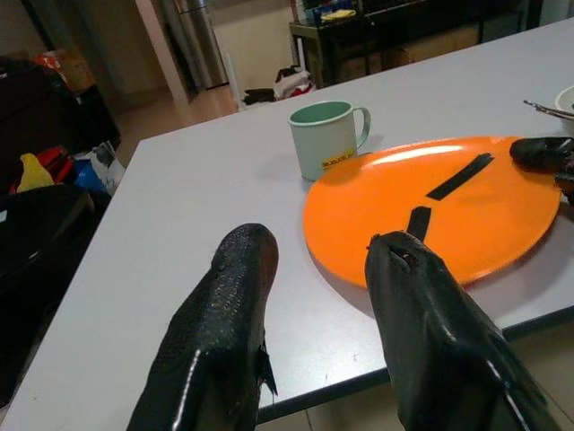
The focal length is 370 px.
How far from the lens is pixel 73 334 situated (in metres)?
0.34

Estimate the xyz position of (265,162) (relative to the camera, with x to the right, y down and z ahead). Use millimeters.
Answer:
(-37, -77, 562)

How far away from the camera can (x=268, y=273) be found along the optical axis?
84 millimetres

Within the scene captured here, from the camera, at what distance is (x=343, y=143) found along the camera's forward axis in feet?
1.46

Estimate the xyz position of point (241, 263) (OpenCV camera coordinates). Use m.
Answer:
(-0.010, 0.010, 0.074)

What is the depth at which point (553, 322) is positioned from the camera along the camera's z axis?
252 mm

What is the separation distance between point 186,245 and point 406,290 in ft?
1.26

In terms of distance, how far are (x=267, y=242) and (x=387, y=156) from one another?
396 mm

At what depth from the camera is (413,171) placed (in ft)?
1.39

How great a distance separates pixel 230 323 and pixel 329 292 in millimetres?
261

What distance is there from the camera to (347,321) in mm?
286

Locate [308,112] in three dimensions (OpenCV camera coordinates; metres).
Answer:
(0.024, -0.130, 0.473)

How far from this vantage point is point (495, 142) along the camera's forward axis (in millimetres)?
404

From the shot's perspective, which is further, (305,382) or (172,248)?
(172,248)

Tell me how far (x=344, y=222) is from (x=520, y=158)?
0.18 metres

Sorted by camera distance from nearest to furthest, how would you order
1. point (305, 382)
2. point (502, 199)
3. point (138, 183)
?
point (305, 382), point (502, 199), point (138, 183)

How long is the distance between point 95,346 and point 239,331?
0.33 metres

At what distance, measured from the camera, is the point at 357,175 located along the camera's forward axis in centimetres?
44.3

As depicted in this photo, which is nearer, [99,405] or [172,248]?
[99,405]

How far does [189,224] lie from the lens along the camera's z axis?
466 millimetres

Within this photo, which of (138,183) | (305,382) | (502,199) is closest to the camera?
(305,382)

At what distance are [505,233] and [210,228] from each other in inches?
12.19
